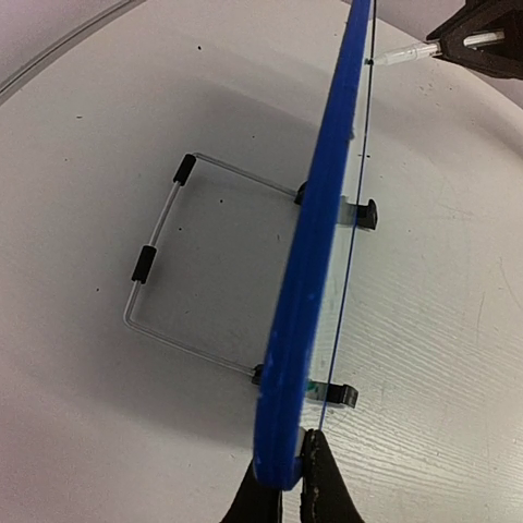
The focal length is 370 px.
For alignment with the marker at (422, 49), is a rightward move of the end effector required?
yes
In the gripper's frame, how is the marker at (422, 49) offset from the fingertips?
74 millimetres right, then 116 millimetres up, then 160 millimetres forward
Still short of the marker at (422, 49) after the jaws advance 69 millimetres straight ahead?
yes
